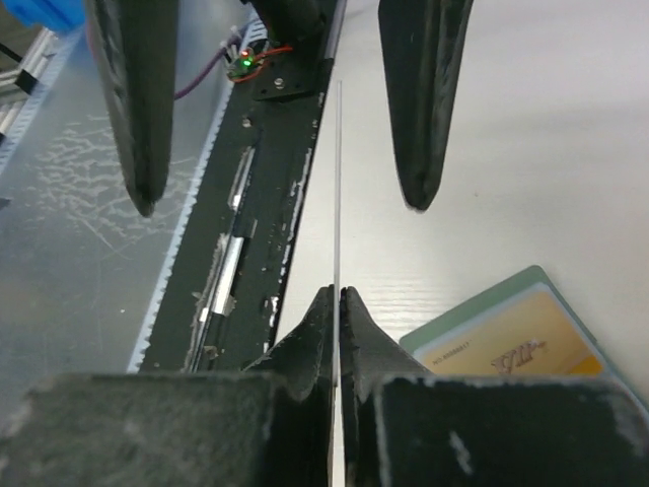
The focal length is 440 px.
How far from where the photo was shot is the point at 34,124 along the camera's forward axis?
62.9cm

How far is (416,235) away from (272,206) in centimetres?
13.5

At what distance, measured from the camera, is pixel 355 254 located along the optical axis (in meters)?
0.337

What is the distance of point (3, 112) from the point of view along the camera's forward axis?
0.687 metres

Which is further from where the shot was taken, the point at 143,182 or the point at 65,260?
the point at 65,260

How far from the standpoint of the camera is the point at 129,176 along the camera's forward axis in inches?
3.68

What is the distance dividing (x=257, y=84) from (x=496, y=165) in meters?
0.270

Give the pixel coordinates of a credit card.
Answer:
(338, 172)

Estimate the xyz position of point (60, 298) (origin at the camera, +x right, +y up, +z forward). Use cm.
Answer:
(-25.9, -5.4, 43.9)

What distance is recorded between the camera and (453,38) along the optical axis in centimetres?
9.2

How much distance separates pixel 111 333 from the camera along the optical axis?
1.287 ft

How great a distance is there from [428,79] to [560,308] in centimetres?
21.0

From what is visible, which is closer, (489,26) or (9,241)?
(489,26)

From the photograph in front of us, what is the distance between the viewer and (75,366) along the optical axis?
39.0 cm

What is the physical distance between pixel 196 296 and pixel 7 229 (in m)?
0.315

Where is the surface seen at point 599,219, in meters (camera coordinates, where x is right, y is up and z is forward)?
(0.180, 0.016, 0.278)

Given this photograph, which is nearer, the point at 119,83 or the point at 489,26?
the point at 119,83

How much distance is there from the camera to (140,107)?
0.294 ft
